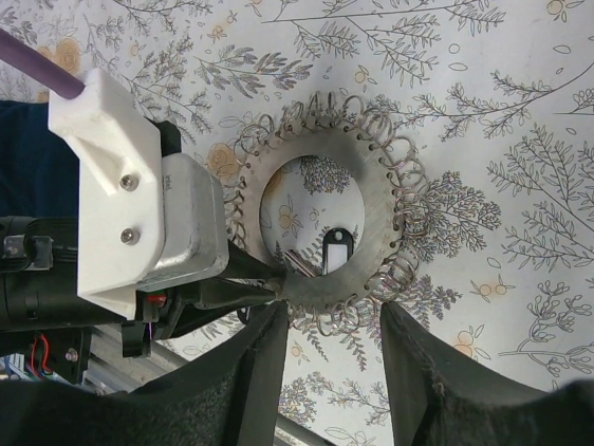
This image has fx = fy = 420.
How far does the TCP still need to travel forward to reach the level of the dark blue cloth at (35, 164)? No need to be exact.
approximately 23cm
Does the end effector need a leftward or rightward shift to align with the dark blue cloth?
left
